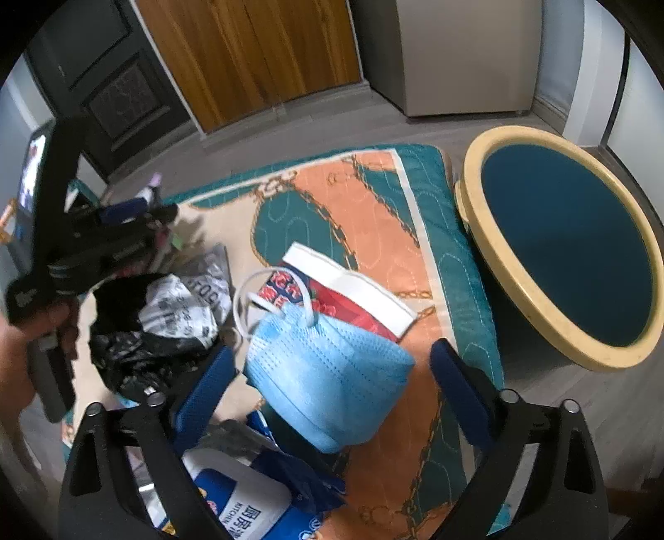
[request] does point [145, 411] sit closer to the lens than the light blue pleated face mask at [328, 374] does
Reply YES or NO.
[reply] YES
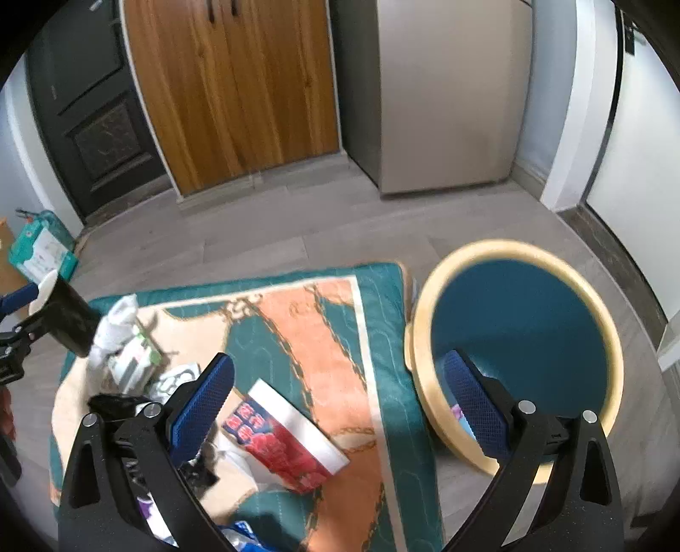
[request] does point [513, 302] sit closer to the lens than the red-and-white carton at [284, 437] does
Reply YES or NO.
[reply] NO
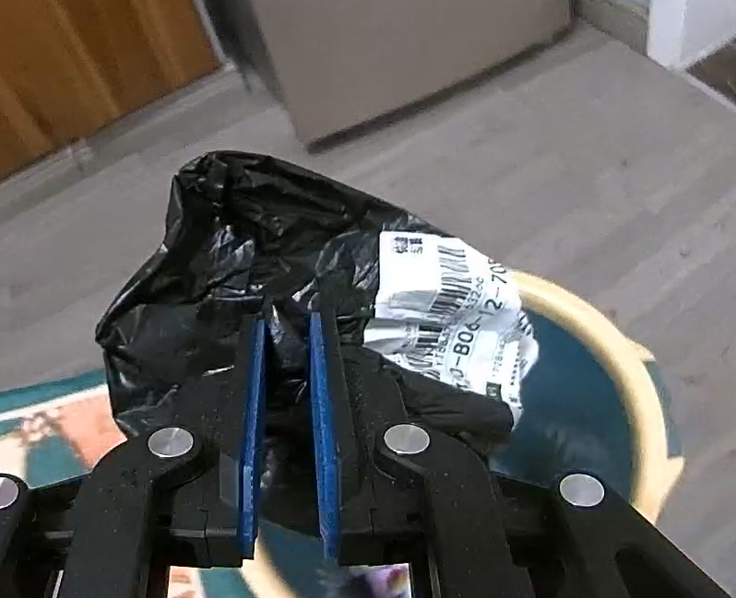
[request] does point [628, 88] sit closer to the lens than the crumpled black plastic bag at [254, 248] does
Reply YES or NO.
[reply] NO
